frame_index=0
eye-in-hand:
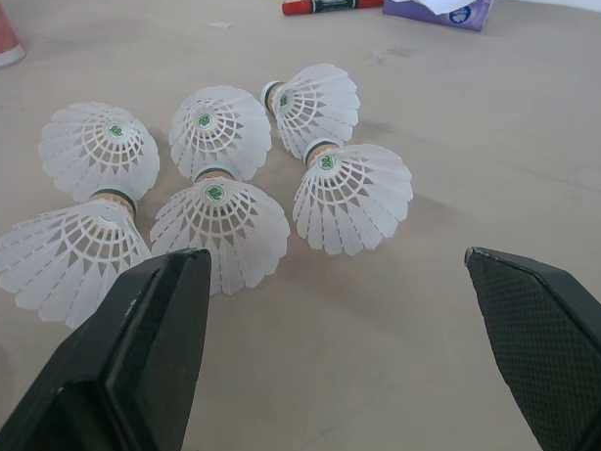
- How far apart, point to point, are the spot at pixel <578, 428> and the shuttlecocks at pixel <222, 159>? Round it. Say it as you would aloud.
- twenty-one centimetres
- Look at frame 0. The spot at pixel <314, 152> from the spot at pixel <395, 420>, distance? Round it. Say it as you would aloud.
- fifteen centimetres
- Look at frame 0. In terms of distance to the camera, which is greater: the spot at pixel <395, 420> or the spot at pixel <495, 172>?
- the spot at pixel <495, 172>
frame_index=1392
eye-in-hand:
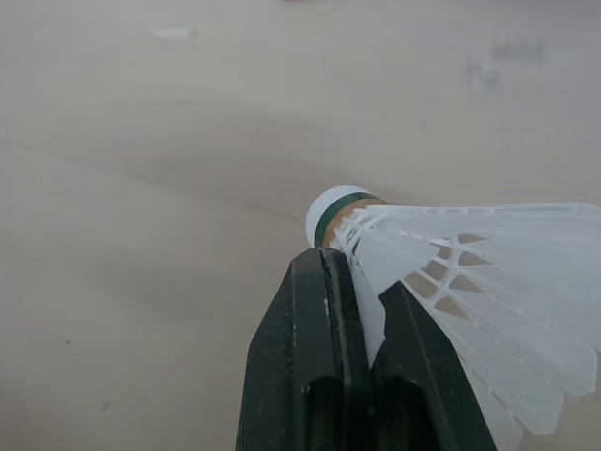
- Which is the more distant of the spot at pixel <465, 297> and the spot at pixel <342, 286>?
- the spot at pixel <465, 297>
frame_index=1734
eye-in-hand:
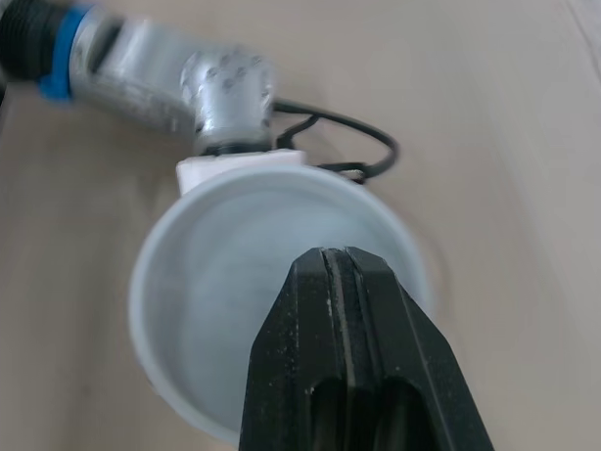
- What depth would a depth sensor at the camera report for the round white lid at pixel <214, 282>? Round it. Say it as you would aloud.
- eleven centimetres
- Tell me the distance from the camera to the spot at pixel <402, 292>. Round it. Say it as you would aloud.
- seven centimetres
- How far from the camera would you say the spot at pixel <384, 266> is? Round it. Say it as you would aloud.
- eight centimetres
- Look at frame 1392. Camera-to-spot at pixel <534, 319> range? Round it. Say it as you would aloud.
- ten centimetres
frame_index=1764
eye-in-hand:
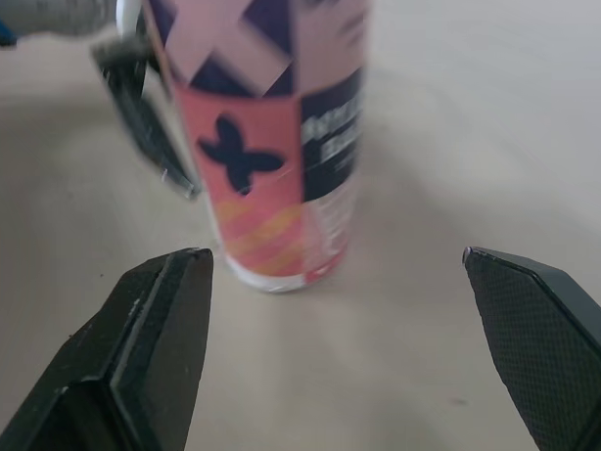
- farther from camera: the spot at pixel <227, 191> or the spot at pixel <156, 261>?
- the spot at pixel <227, 191>
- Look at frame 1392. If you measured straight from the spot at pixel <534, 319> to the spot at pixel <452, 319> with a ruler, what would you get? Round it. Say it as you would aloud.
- two centimetres
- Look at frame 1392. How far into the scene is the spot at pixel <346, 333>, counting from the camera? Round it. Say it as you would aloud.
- six centimetres
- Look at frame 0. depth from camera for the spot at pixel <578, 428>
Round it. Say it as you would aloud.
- six centimetres
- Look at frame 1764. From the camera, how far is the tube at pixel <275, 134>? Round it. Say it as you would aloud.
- twelve centimetres
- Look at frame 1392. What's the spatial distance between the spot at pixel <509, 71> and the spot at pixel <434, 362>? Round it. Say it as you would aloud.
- twenty-two centimetres
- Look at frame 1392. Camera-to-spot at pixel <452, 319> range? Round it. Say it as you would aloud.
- eleven centimetres
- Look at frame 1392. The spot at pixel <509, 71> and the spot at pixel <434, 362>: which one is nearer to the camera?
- the spot at pixel <434, 362>
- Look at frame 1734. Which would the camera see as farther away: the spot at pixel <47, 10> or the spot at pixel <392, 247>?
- the spot at pixel <47, 10>
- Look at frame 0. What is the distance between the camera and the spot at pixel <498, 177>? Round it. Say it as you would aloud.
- twenty-five centimetres
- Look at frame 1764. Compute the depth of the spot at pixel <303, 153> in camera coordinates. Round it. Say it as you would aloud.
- thirteen centimetres
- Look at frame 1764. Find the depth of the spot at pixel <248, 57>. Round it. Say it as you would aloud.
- ten centimetres
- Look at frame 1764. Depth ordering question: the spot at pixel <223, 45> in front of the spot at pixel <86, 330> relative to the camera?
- nope
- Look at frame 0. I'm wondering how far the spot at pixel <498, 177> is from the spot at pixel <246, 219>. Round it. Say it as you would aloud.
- seventeen centimetres
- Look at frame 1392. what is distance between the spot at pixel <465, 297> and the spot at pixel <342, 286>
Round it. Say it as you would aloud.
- six centimetres
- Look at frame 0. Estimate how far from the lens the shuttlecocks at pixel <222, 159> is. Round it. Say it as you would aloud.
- twenty-four centimetres
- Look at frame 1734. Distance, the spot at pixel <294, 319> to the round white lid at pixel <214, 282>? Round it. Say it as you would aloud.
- five centimetres
